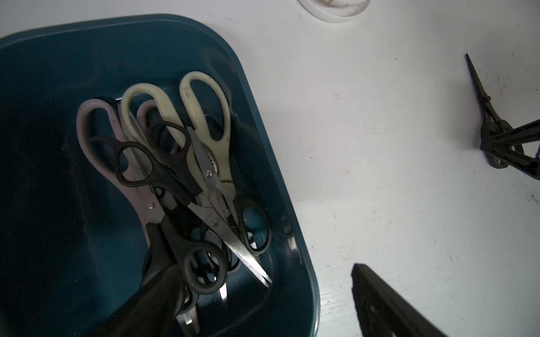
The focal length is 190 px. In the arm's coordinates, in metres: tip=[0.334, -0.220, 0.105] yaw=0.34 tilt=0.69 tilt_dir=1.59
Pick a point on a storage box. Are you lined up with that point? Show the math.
Storage box: pixel (304, 256)
Spot straight below the gripper: (247, 244)
Offset right in the picture ~ 0.033 m
Offset up in the picture ~ -0.001 m
Picture right, in the arm's axes = (cos(yaw), sin(yaw)) = (cos(0.34), sin(0.34)) = (0.943, 0.333)
Picture up, in the arm's axes = (-sin(yaw), cos(yaw)) = (-0.333, 0.943)
Move = offset right * picture right + offset up * picture up = 0.033 * (0.943, 0.333) + (-0.001) * (-0.333, 0.943) = (0.031, 0.010) m
Target = tip + move = (0.334, -0.220) + (0.031, 0.010) = (0.365, -0.210) m
Distance to move = sqrt(0.031**2 + 0.010**2) = 0.033 m
Lined up (within 0.02 m)? 0.033 >= 0.02, so no
